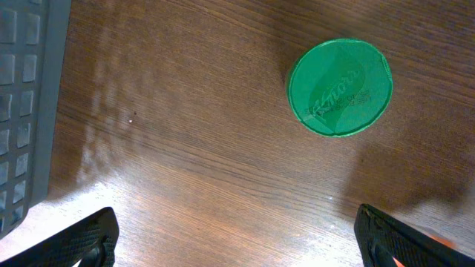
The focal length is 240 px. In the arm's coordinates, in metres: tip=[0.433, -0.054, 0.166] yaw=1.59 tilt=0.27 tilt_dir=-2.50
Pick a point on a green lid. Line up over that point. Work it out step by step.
Green lid: pixel (338, 78)
Where the gripper would land: (262, 128)
Error right in the image ≈ 0.053 m
Error up in the image ≈ 0.054 m
Image right, in the arm's axes = (cos(yaw), sin(yaw)) = (cos(1.59), sin(1.59)) = (-0.019, 1.000)
Image up, in the arm's axes = (-sin(yaw), cos(yaw)) = (-1.000, -0.019)
Move = error right × image right + error up × image up = 0.053 × (-0.019, 1.000) + 0.054 × (-1.000, -0.019) = (-0.055, 0.052) m
New position = tip + move = (0.433, -0.054) + (-0.055, 0.052) = (0.378, -0.002) m
Length of the move = √((-0.055)² + 0.052²) = 0.076 m
Lined up already (within 0.02 m)? 0.076 ≥ 0.02, so no
